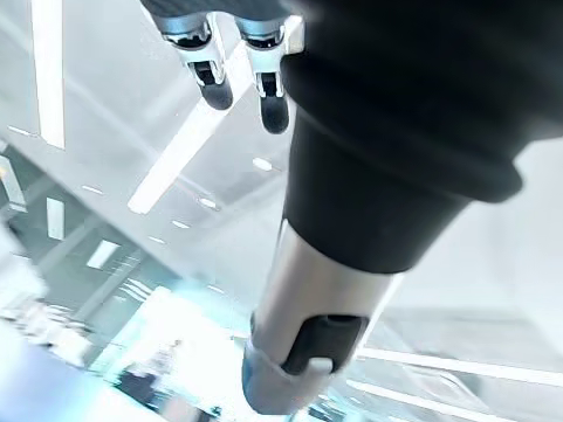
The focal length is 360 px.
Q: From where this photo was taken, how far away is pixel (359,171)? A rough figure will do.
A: Depth: 65 millimeters.
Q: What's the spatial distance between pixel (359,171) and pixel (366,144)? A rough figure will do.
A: That's roughly 6 millimeters.
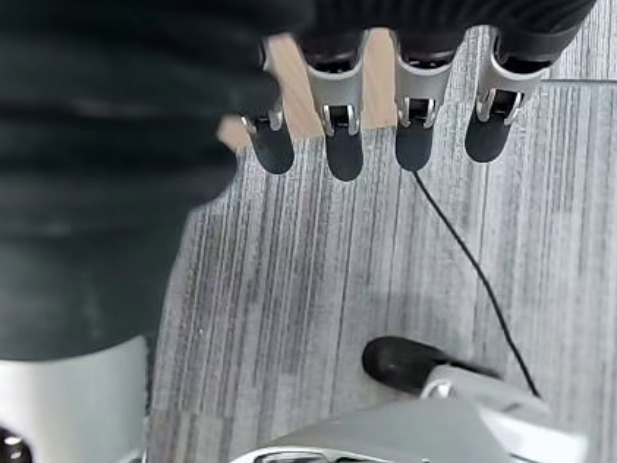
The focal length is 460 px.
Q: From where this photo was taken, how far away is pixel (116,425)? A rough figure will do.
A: Depth: 79 millimeters.
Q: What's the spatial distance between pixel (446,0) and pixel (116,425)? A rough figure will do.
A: That's roughly 91 millimeters.
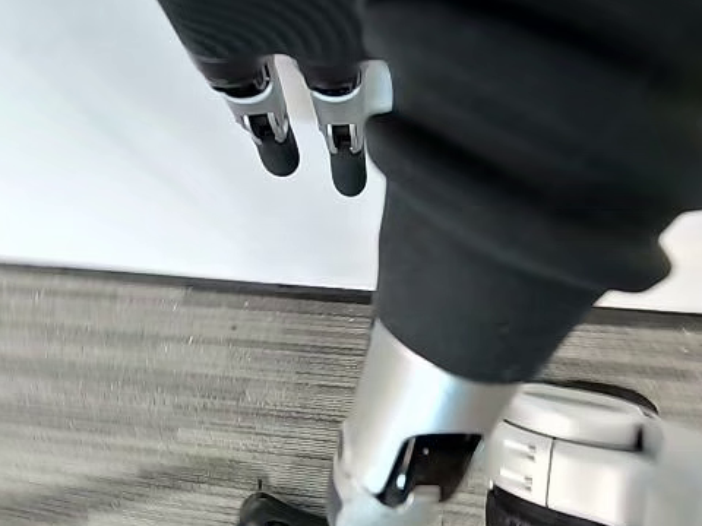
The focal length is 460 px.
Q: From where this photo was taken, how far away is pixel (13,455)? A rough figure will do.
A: Depth: 671 millimeters.
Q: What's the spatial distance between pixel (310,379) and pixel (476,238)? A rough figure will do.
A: That's roughly 581 millimeters.
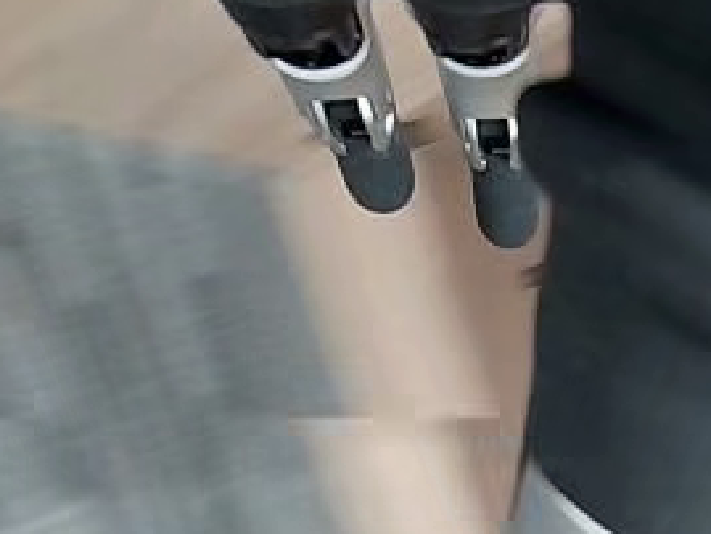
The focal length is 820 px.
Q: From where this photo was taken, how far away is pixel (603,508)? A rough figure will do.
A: Depth: 70 millimeters.
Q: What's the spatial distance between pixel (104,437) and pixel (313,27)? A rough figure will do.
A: That's roughly 661 millimeters.
